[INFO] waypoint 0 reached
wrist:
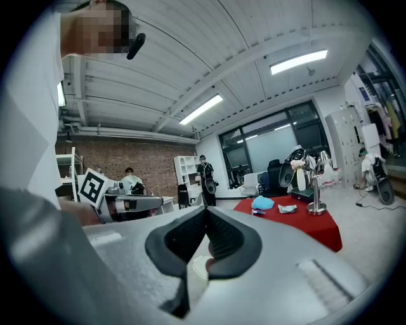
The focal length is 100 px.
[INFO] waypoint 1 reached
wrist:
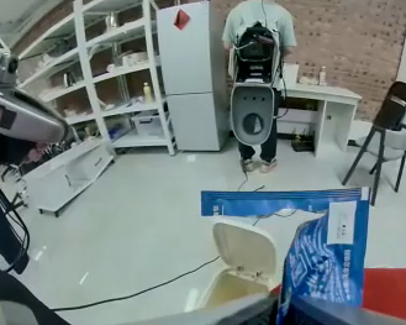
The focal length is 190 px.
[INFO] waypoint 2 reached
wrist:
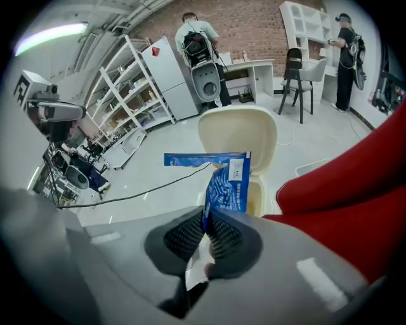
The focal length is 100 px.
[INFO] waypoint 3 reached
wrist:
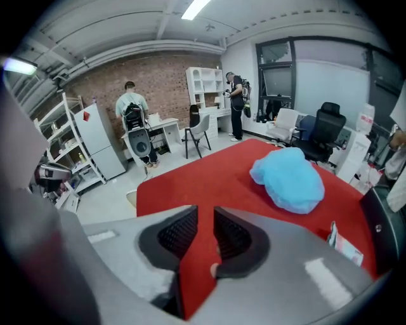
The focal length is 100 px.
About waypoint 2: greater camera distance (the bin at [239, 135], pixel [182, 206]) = pixel [182, 206]
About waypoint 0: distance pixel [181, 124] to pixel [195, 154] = 1.50 meters
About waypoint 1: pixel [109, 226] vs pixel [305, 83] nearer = pixel [109, 226]
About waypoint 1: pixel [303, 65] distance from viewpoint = 1.91 meters
